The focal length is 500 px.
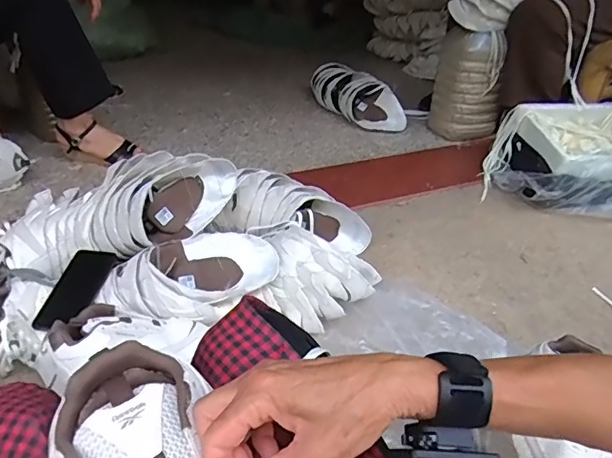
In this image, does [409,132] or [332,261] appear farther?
[409,132]

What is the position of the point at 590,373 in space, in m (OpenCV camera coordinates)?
(0.181, 0.092, 0.318)

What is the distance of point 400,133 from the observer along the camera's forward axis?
61.74 inches

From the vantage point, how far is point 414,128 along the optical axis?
5.236 ft

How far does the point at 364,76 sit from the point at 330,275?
0.967 metres

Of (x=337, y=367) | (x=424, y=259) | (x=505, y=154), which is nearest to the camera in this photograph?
(x=337, y=367)

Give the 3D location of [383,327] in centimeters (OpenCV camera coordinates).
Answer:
(15.0, 19.0, 96.2)

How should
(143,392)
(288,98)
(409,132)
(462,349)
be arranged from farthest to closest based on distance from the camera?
(288,98)
(409,132)
(462,349)
(143,392)

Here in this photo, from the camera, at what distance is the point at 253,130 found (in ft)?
5.049

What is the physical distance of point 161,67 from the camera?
2.007m

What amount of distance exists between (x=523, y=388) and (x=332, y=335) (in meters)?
0.649

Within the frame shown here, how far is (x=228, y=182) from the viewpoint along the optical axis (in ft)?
3.143

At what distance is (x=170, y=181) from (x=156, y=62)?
4.377 feet

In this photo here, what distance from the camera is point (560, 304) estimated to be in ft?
3.540

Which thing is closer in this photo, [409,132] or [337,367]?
[337,367]

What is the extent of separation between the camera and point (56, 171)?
1.274 m

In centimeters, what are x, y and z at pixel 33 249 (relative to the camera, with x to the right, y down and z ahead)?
(-46.6, 3.5, 85.3)

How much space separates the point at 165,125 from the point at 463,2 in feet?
3.012

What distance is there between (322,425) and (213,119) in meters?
1.405

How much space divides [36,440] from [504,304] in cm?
94.7

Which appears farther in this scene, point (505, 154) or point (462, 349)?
point (505, 154)

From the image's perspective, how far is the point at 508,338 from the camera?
38.88 inches

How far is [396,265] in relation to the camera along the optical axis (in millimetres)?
1111
